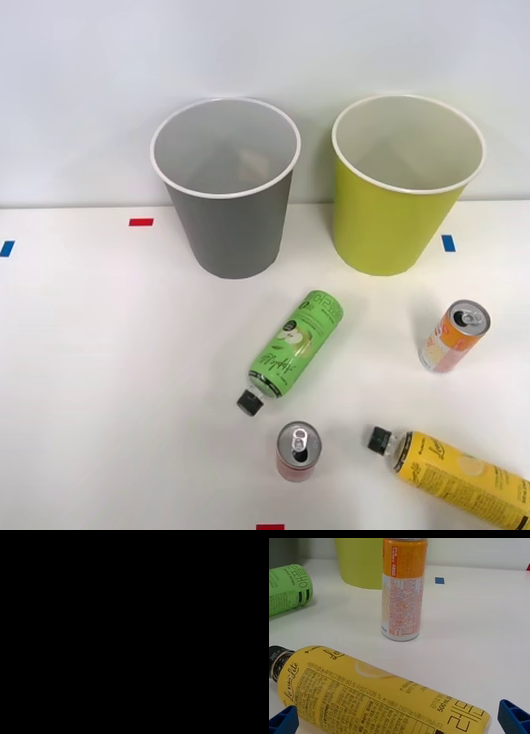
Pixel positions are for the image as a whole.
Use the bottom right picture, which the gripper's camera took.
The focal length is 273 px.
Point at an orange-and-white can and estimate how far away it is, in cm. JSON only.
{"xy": [403, 584], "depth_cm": 31.7}
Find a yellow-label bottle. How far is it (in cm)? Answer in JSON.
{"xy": [379, 719], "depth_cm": 18.0}
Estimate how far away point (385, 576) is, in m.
0.321
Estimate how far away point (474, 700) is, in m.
0.276
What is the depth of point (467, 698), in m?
0.279
